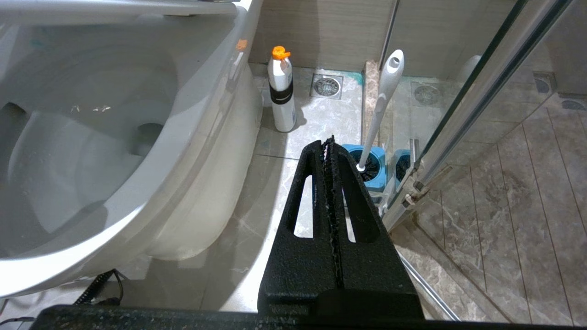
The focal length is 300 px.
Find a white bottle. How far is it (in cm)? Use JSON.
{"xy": [280, 65], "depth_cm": 65.8}
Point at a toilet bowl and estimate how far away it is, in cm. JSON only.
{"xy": [131, 97], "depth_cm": 57.6}
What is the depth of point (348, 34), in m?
0.851
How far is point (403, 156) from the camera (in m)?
0.472
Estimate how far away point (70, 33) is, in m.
0.490
